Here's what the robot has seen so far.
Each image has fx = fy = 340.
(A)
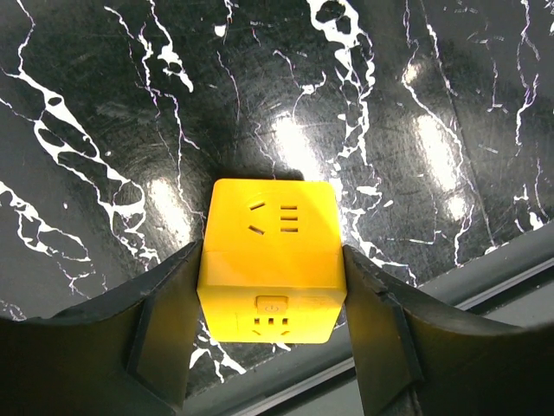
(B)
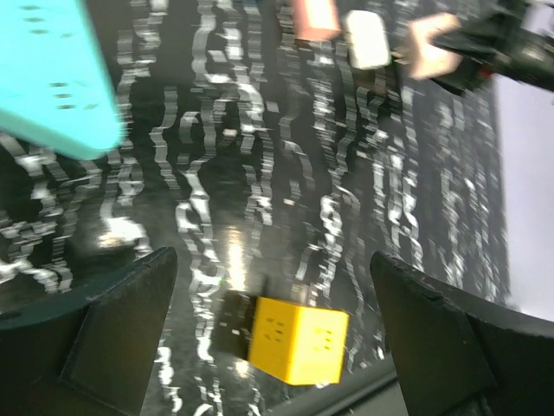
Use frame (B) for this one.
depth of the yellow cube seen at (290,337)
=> about 10.4 inches
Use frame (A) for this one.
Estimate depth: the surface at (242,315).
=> about 5.8 inches
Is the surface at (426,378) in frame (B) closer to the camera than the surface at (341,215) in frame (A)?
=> yep
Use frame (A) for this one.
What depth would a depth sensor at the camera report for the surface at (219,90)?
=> about 7.4 inches
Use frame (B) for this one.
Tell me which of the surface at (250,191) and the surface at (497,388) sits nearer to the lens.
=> the surface at (497,388)
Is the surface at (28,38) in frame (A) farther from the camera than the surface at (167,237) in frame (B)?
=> nope
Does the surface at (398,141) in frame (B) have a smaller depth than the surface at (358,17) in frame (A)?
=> nope
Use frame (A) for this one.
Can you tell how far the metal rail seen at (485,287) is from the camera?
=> about 9.5 inches
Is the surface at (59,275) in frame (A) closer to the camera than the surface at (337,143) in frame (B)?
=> yep
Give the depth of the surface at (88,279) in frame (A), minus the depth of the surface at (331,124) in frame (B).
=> -7.3 inches
